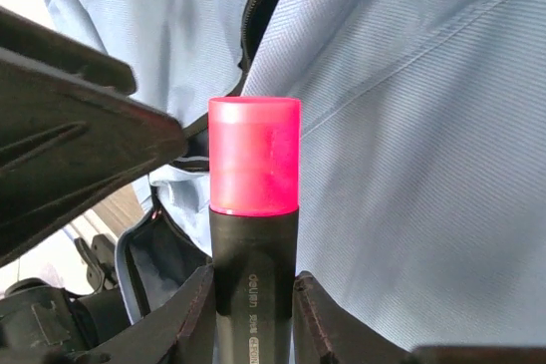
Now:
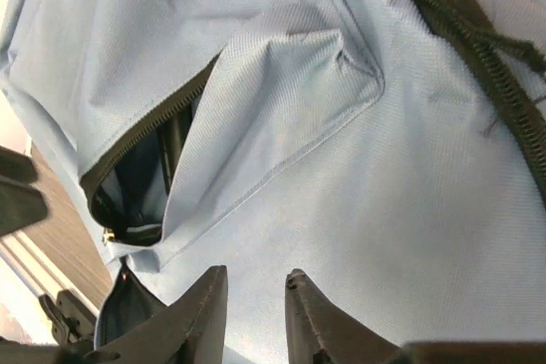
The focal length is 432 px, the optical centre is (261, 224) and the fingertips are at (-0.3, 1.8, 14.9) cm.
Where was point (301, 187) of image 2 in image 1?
[381, 119]
